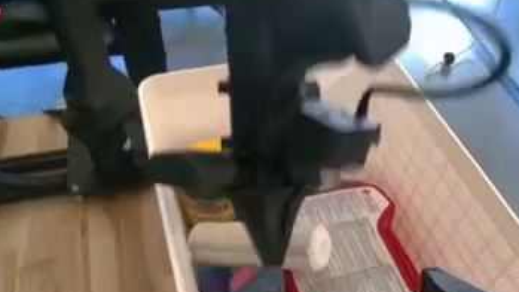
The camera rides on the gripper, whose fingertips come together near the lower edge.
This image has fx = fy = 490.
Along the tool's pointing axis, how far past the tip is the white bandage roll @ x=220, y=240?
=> 15.0 in.
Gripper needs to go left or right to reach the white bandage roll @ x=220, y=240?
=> Left.
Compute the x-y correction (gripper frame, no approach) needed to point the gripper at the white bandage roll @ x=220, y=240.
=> 4.4 in left and 6.6 in down.
